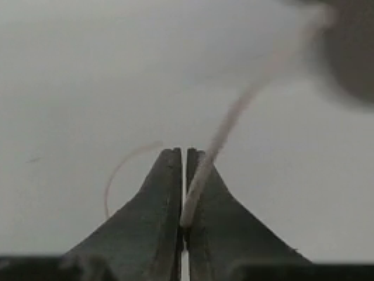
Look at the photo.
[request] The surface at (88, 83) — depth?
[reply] About 41.1 cm.
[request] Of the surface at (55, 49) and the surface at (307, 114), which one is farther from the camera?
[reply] Farther: the surface at (307, 114)
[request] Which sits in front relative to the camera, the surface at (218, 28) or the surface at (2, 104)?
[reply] The surface at (2, 104) is the nearer one.
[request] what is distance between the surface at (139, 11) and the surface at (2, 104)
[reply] They're about 13.4 cm apart.
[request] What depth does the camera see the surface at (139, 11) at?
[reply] Close to 44.2 cm.
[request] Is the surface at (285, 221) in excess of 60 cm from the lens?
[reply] Nope.
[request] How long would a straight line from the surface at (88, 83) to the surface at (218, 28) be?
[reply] Looks like 12.5 cm.
